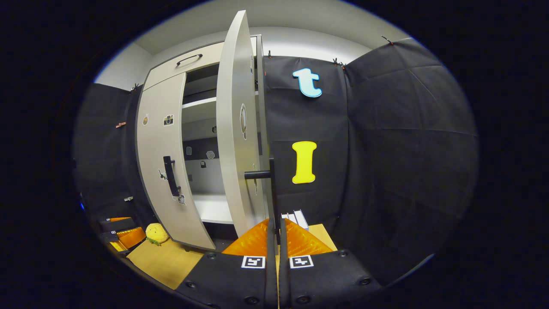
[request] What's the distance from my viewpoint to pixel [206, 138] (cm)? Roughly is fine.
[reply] 61 cm
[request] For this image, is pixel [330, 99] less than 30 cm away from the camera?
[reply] No
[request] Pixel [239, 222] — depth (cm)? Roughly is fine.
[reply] 12 cm
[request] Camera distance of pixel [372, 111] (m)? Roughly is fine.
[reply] 0.56 m
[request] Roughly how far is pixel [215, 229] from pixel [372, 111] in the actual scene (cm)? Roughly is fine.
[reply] 105 cm
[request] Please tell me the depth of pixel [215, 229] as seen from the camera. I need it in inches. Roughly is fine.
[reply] 21 in
